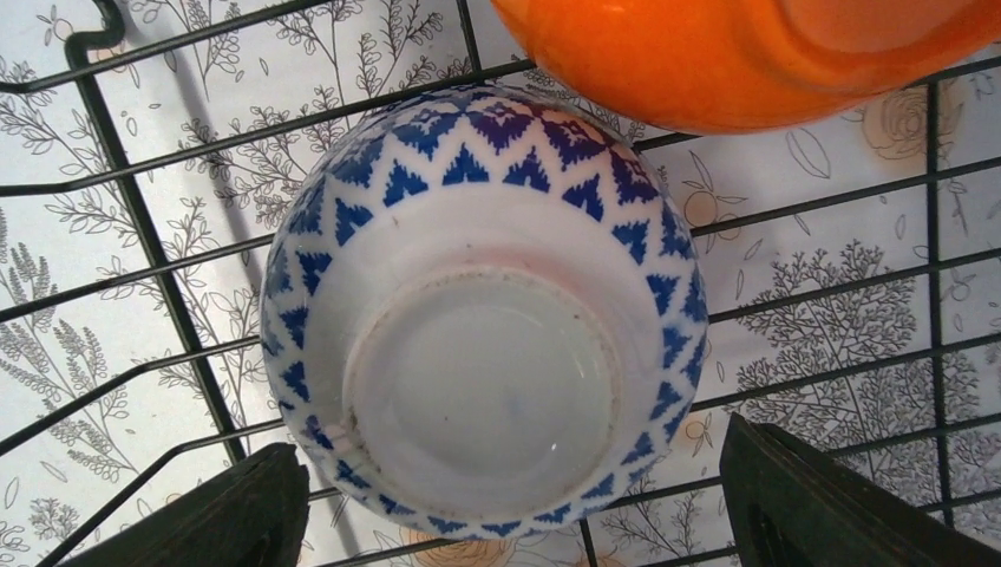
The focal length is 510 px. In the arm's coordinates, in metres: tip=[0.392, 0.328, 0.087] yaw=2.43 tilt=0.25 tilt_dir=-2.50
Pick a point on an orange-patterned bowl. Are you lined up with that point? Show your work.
Orange-patterned bowl: at (700, 65)
Going straight down, the gripper lands at: (513, 468)
Error right in the picture ≈ 0.031 m
Error up in the picture ≈ 0.071 m
Picture right, in the arm's axes = (cos(yaw), sin(yaw)) = (cos(2.43), sin(2.43)) = (-0.757, 0.653)
Picture up, in the arm's axes = (-sin(yaw), cos(yaw)) = (-0.653, -0.757)
Move = error right × picture right + error up × picture up = 0.031 × (-0.757, 0.653) + 0.071 × (-0.653, -0.757) = (-0.070, -0.034) m
Target = tip + move = (0.392, 0.328) + (-0.070, -0.034) = (0.322, 0.294) m
Distance to move = √((-0.070)² + (-0.034)²) = 0.078 m
Lined up (within 0.02 m)? 0.078 ≥ 0.02, so no
